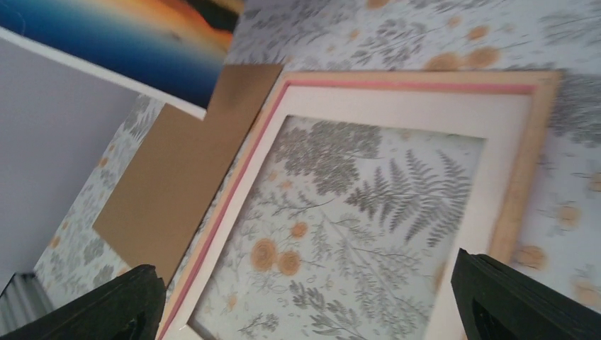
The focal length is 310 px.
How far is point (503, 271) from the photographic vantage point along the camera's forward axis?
0.077m

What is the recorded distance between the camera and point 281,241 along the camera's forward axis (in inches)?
14.42

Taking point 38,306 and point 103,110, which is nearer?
point 38,306

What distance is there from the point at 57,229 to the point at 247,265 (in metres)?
0.602

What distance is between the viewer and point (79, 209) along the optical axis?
687mm

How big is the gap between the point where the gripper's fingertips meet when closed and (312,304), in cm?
24.0

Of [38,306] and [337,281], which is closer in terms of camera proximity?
[337,281]

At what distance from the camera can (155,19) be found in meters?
0.379

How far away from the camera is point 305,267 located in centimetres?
33.4

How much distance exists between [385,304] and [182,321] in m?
0.261

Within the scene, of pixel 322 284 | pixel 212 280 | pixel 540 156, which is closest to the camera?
pixel 540 156

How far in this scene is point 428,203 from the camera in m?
0.295

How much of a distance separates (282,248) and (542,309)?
314 mm

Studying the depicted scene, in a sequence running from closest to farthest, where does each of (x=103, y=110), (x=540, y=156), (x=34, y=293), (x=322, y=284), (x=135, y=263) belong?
(x=540, y=156) < (x=322, y=284) < (x=135, y=263) < (x=34, y=293) < (x=103, y=110)

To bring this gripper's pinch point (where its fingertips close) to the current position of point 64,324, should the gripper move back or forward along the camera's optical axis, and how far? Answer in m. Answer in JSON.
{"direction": "back", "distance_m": 0.037}

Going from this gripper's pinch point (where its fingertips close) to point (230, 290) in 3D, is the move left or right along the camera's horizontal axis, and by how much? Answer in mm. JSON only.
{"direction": "left", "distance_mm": 90}

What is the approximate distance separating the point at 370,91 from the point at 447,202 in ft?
0.571

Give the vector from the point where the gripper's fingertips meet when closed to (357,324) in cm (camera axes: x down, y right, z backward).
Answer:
(10.7, 5.0, -18.7)

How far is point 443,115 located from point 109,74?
15.55 inches

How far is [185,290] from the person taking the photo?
1.296 ft

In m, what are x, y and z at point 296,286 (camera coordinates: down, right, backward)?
(0.124, -0.006, -0.330)

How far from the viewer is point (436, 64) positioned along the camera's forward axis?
1.166ft

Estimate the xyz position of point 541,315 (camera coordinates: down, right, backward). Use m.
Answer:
(0.029, 0.049, -0.061)

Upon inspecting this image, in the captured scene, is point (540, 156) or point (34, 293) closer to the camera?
point (540, 156)

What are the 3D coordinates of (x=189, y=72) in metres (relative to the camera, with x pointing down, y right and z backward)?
(-0.136, -0.152, -0.411)

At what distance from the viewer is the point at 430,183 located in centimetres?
30.1

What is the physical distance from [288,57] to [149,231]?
1.221ft
